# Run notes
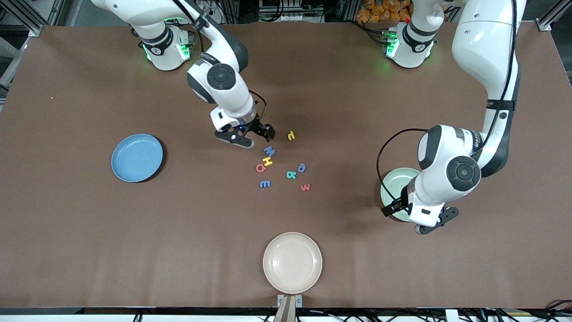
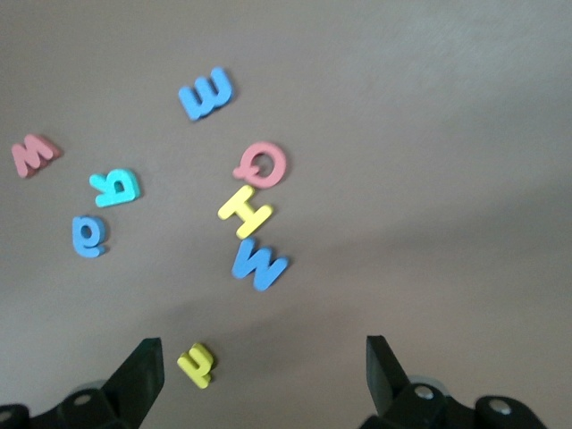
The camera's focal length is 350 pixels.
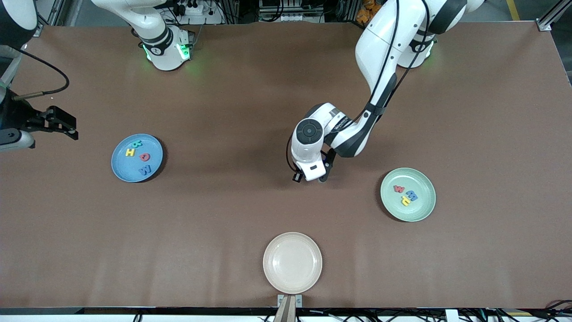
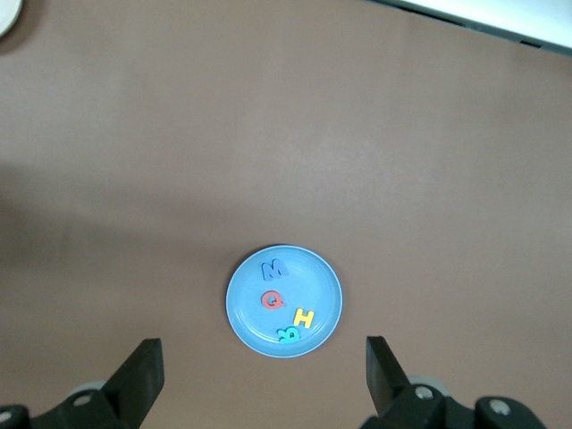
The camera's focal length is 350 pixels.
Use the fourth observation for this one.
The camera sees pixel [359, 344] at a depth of sixty-two centimetres.
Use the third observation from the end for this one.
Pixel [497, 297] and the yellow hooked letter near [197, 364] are twenty-four centimetres apart.
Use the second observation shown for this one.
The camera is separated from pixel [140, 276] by twenty-nine centimetres.
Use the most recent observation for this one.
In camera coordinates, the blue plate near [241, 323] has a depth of sixty centimetres.
